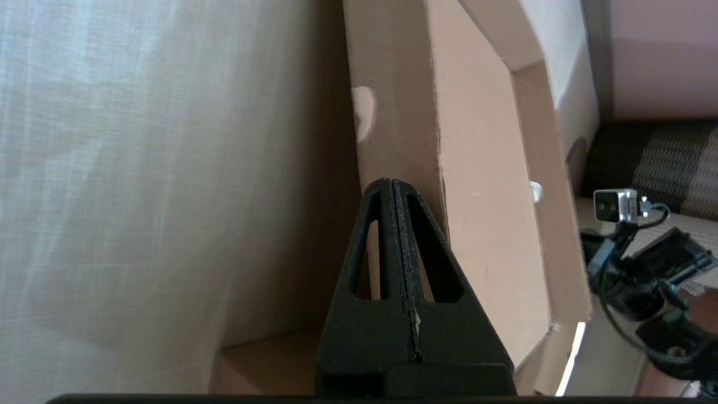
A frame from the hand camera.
Is it the case that point (341,202) is closer to the camera than point (109,339)?
a. Yes
b. No
b.
What's the extra depth of point (325,175) beyond point (394,59)?
a. 8 cm
b. 6 cm
a.
Quick one: how much further out is point (447,47) than point (368,120)?
a. 9 cm
b. 16 cm
c. 5 cm
a.
Depth of point (353,19) from the viewer?
a. 37 cm
b. 17 cm
c. 25 cm
b.
Give an estimate of the distance between point (368,120) and point (447,47).
a. 8 cm
b. 13 cm
b.
